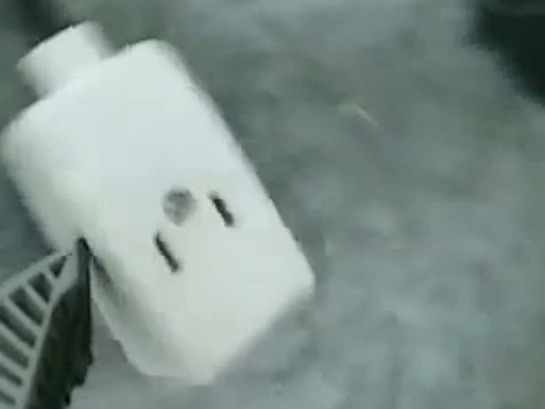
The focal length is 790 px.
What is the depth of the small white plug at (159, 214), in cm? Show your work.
Real size ≈ 5.8 cm
Opposite edges: (44, 42), (248, 347)
Size in the image = sqrt((248 - 44)^2 + (347 - 42)^2) = 367 px
Depth = focal length * real size / size in the image = 790 * 5.8 / 367 = 12.5 cm
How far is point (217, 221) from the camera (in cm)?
12.7
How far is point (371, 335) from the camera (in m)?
0.161
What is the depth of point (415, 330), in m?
0.165
